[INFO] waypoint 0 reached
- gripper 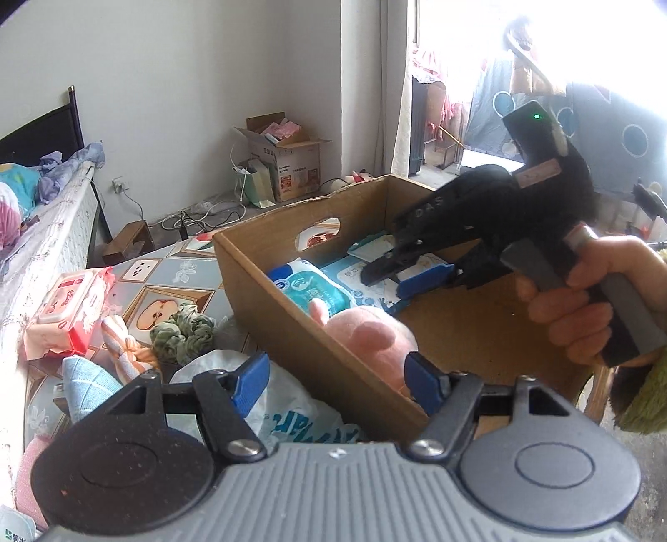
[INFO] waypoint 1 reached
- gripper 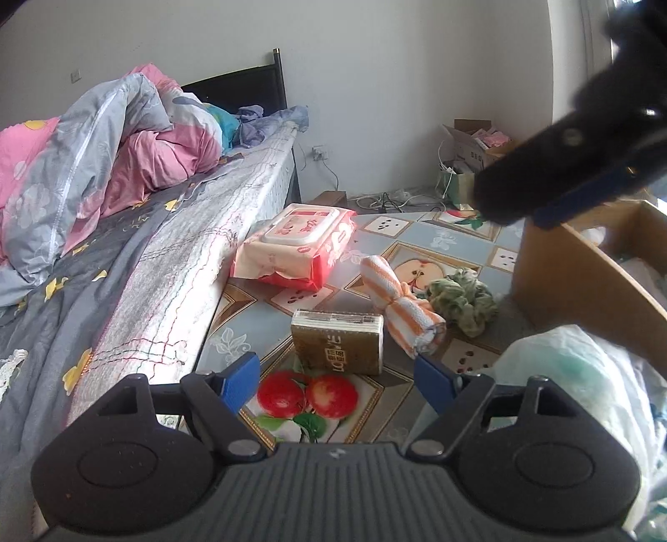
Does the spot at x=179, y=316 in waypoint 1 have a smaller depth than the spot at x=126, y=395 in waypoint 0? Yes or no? no
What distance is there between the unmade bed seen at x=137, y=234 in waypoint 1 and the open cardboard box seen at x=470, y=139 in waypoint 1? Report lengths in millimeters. 1697
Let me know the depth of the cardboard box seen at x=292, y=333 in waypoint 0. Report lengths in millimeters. 241
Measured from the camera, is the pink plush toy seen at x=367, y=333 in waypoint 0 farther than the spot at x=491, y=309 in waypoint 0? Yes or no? no
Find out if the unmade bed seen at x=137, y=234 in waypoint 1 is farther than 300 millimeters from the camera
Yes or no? yes
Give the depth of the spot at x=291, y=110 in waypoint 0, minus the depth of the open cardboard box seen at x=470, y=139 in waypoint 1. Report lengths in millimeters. 307
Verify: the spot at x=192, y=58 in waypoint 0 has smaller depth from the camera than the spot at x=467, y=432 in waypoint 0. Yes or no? no
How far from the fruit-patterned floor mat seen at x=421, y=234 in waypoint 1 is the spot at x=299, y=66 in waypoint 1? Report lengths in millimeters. 1576
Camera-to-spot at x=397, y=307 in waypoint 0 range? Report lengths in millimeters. 381
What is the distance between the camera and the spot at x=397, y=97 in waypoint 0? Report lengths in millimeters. 1469
